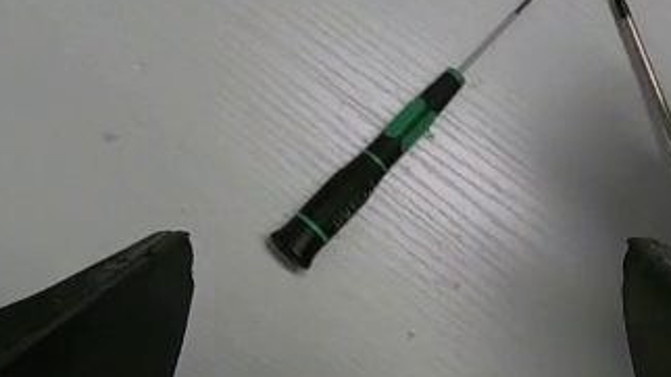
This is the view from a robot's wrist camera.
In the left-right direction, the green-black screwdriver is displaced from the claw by 3.2 cm to the left.
